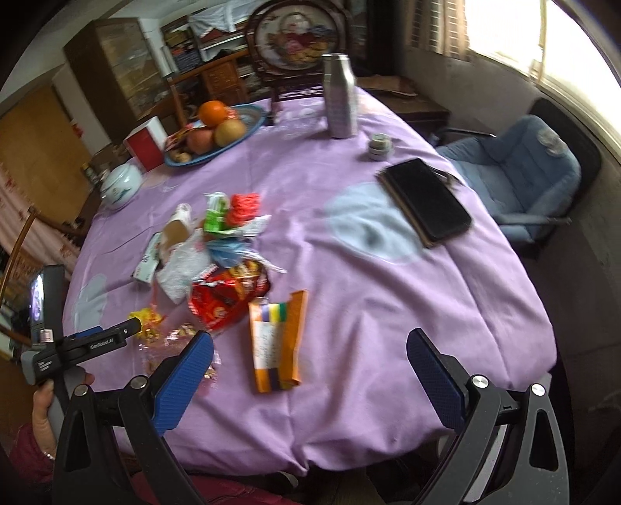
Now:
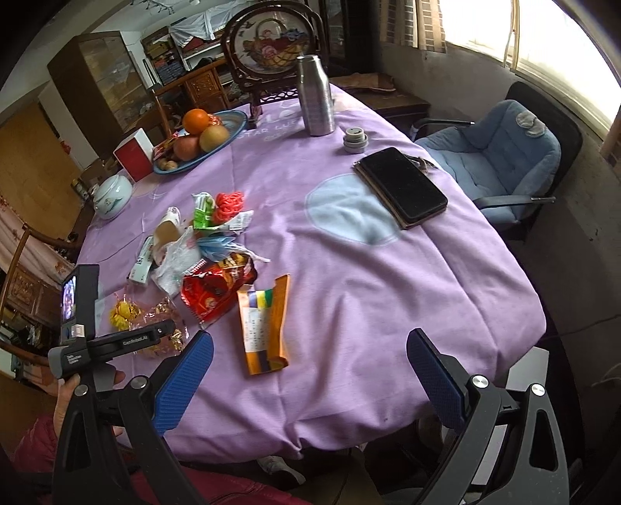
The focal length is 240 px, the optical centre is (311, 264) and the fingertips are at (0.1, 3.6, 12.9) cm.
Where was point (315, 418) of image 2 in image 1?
[324, 442]
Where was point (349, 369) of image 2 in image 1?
[363, 393]
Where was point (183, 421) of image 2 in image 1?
[184, 431]
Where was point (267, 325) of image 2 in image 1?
[280, 342]
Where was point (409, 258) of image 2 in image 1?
[430, 279]
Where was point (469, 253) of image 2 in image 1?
[490, 278]
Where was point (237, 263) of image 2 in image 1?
[250, 272]
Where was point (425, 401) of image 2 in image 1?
[434, 428]
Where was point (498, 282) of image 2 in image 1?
[515, 310]
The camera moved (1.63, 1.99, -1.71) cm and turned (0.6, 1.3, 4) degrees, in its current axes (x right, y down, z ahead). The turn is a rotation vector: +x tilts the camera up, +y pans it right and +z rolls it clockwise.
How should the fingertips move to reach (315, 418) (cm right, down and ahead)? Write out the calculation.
Match in image 1: (324, 442)
Lens distortion: too large to triangulate
Depth: about 19.7 cm
Right of the camera: about 0.3 cm
Down from the camera: about 14.9 cm
From the fingertips = (right, down, depth) - fingertips = (0.3, 14.9, 19.7) - (0.1, 3.6, 12.9) = (0.2, 11.3, 6.8) cm
Between the fingers? no
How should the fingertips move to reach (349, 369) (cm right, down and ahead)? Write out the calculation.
Match in image 1: (363, 393)
Lens distortion: too large to triangulate
Depth: about 22.8 cm
Right of the camera: about 3.9 cm
Down from the camera: about 10.7 cm
From the fingertips = (right, down, depth) - fingertips = (3.9, 10.7, 22.8) - (0.1, 3.6, 12.9) = (3.8, 7.1, 9.9) cm
Between the fingers? no
